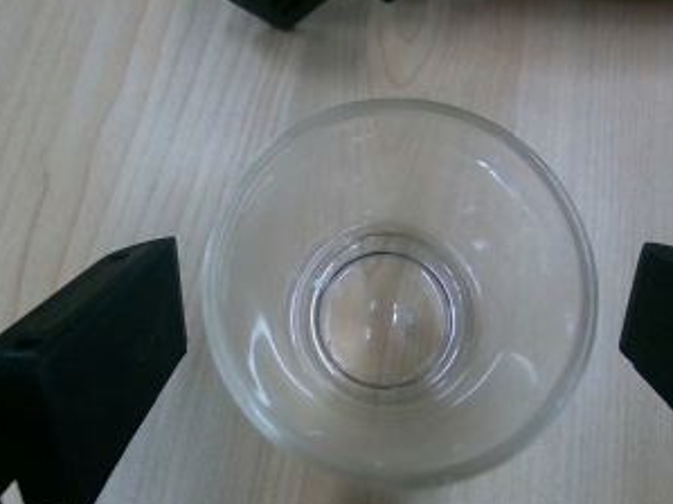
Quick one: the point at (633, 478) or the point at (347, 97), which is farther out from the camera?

The point at (347, 97)

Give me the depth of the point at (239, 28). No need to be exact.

20 cm

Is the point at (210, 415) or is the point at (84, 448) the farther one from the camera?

The point at (210, 415)

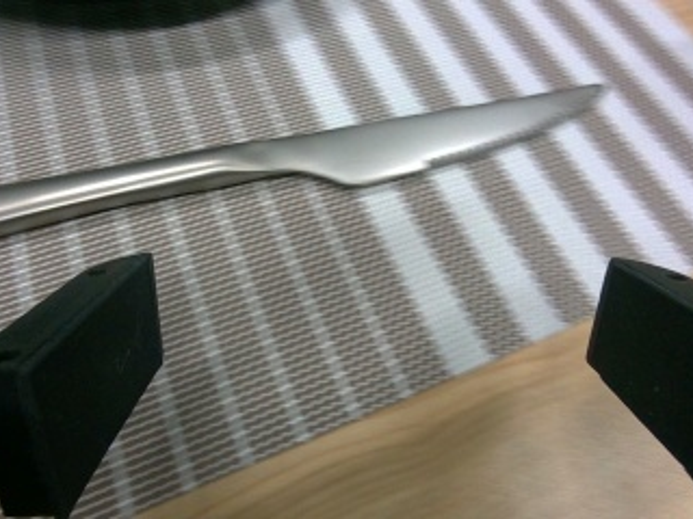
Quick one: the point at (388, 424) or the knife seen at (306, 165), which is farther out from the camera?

The knife seen at (306, 165)

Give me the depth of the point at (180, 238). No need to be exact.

12 cm

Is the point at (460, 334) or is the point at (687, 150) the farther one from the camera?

The point at (687, 150)

